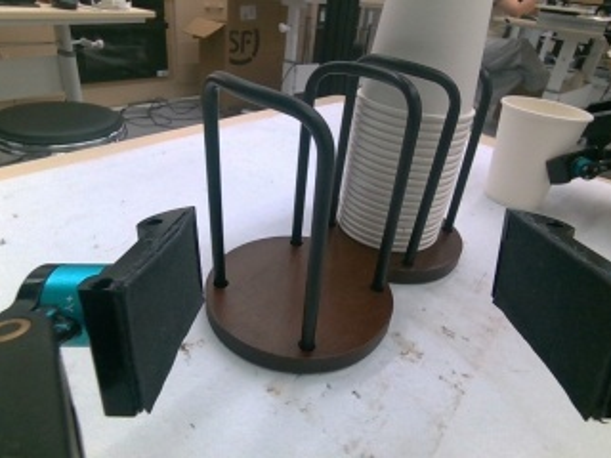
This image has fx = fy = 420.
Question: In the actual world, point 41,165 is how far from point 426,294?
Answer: 34.4 cm

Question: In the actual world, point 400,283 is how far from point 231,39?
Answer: 251.4 cm

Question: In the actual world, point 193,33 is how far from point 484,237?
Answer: 268.7 cm

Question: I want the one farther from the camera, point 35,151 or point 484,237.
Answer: point 35,151

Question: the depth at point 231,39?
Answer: 244.7 cm

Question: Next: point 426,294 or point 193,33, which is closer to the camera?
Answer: point 426,294

